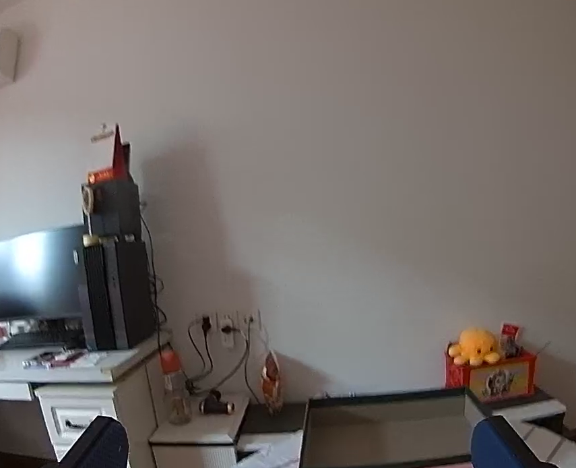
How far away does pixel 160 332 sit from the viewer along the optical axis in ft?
5.104

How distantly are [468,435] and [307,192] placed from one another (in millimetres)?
1161

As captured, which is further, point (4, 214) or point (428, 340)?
point (4, 214)

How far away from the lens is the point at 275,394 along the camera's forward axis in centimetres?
145.1

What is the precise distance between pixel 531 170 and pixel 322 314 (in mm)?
1086

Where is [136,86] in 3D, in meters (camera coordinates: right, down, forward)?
(-0.653, -0.661, 1.656)

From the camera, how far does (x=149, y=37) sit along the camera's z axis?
1667 mm

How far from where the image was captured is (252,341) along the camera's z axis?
1.571 metres

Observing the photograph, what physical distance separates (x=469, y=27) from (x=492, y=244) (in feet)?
3.258

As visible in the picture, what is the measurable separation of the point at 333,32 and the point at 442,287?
1.151 metres

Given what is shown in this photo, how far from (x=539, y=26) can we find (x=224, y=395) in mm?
2247

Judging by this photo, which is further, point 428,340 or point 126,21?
point 126,21

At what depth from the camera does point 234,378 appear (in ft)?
5.097

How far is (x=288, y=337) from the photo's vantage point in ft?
5.135

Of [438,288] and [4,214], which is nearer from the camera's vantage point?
[438,288]

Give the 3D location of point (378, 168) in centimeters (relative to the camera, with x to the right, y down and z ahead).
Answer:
(35.0, -26.1, 158.2)

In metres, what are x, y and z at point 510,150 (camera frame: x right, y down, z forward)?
(0.932, -0.384, 1.561)

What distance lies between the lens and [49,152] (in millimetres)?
1667

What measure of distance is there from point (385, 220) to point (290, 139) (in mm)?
484

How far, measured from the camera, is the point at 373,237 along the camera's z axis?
1568 millimetres

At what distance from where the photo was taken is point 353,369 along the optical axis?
5.073ft
